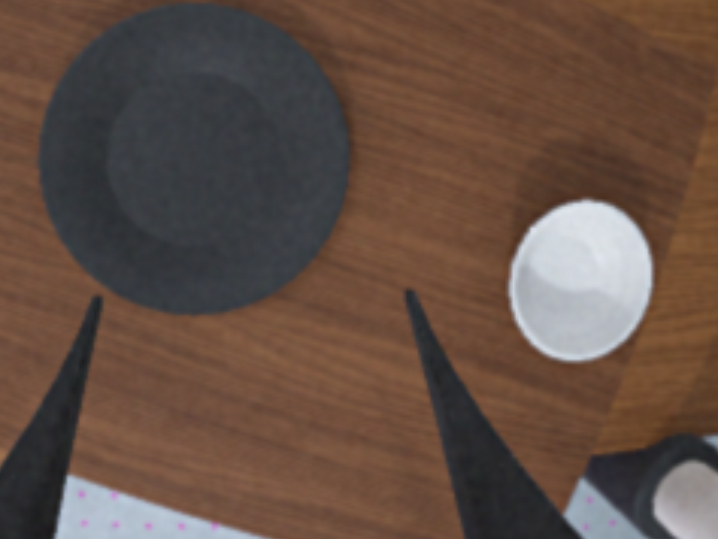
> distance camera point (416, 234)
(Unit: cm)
49.3 cm
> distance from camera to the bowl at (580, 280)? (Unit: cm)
51.1 cm
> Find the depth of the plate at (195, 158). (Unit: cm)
46.1 cm
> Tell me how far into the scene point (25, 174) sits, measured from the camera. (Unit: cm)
45.0 cm
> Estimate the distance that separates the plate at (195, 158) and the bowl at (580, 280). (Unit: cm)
27.8 cm
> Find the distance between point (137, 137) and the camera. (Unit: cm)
45.4 cm
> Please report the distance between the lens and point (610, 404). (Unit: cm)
53.3 cm
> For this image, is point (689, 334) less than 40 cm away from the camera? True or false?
False
